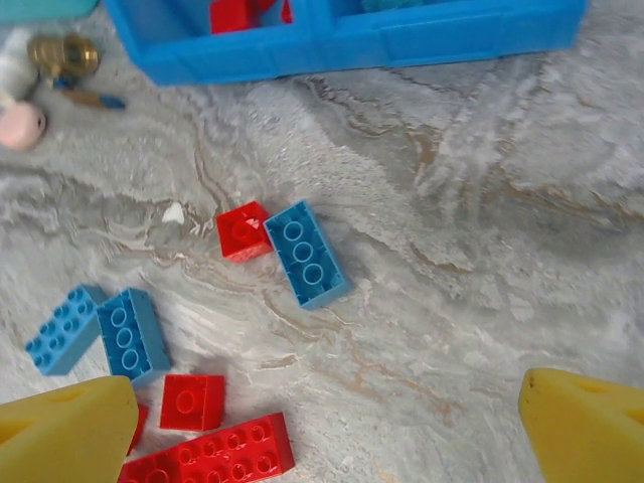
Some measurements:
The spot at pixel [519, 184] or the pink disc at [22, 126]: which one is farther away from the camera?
The pink disc at [22, 126]
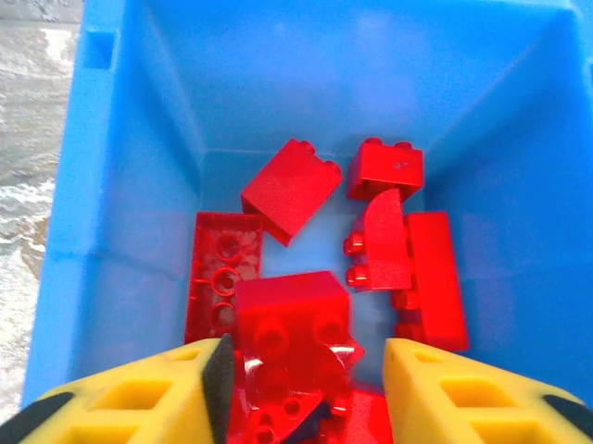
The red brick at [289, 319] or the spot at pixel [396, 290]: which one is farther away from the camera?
The spot at pixel [396, 290]
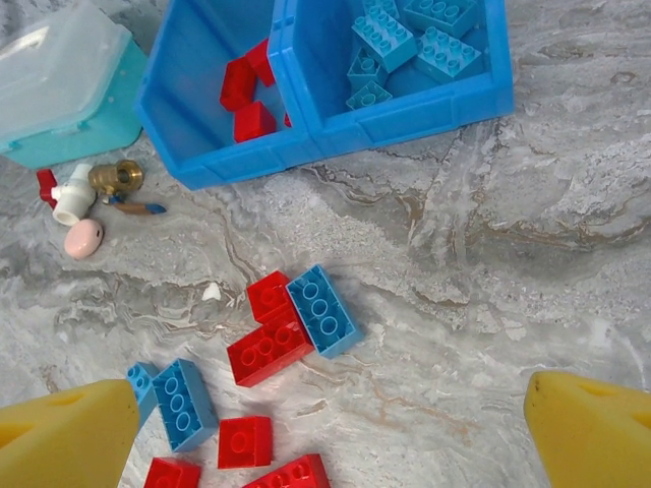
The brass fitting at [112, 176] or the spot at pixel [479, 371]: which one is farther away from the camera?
The brass fitting at [112, 176]
